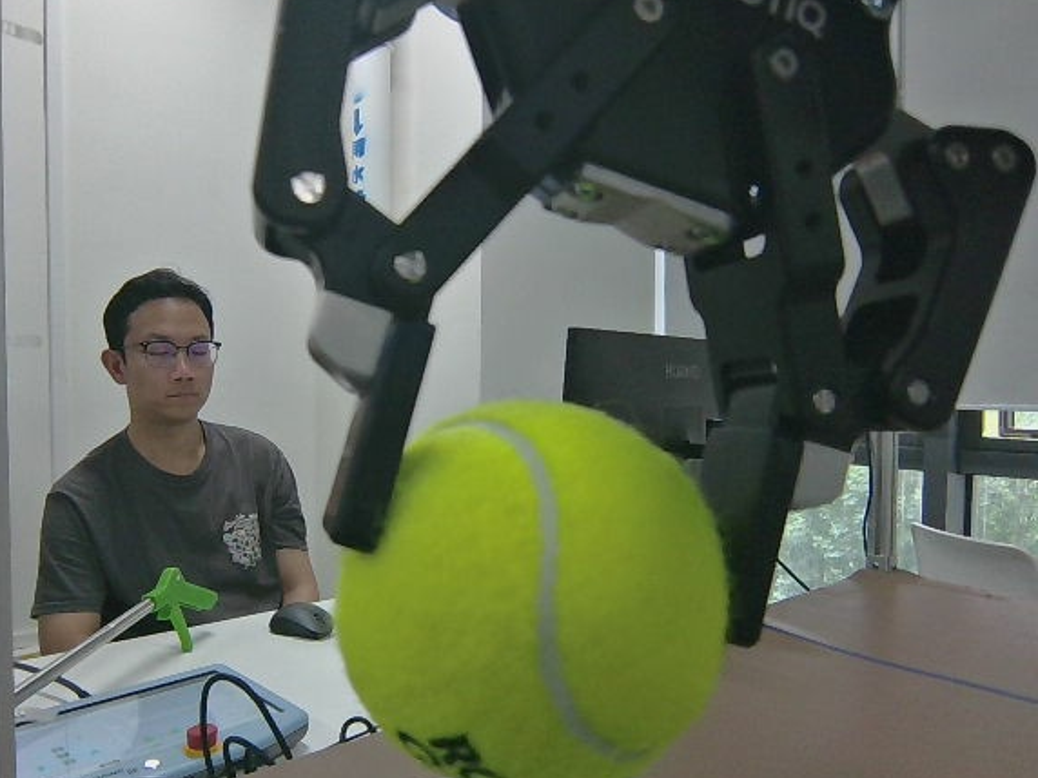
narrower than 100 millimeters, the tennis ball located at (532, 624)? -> yes
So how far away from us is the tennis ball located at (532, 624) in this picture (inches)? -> 4.9
